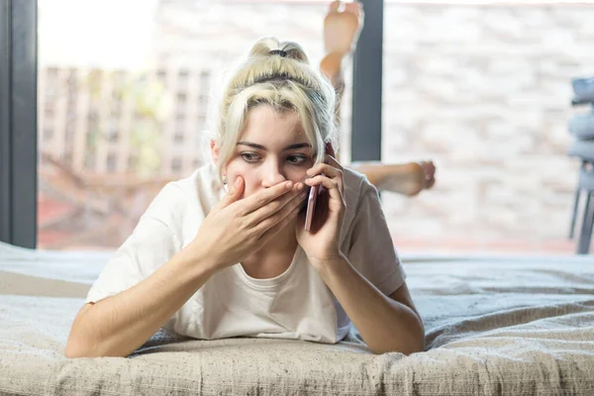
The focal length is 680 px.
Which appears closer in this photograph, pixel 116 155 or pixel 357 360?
pixel 357 360

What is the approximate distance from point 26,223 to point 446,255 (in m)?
1.78

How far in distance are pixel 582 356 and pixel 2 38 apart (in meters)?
2.55

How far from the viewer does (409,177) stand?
2.02 m

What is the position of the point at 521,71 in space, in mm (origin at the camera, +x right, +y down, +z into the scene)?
(1815, -1022, 5523)

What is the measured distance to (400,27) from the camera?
5406 mm

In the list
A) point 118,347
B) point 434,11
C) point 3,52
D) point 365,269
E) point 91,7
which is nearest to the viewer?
point 118,347

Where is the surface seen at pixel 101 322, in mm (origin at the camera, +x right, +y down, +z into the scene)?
(-317, 201, 1104)

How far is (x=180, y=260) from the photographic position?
1084 millimetres

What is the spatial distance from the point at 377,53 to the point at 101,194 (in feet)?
9.36

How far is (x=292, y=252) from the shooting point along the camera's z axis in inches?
50.2

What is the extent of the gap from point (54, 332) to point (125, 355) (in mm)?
251

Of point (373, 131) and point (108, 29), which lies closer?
point (373, 131)

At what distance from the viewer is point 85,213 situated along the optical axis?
507 centimetres

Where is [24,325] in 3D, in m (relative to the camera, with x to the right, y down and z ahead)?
(-0.53, 0.25, 1.32)

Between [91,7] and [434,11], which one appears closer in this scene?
[91,7]

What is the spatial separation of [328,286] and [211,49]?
4270 millimetres

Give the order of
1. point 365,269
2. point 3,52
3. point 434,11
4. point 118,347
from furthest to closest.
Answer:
1. point 434,11
2. point 3,52
3. point 365,269
4. point 118,347

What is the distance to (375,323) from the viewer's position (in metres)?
1.18

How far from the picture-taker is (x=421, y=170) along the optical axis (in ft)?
6.66

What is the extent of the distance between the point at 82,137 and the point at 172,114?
0.69 metres

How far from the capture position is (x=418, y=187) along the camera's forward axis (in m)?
2.05

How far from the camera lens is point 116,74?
4918mm
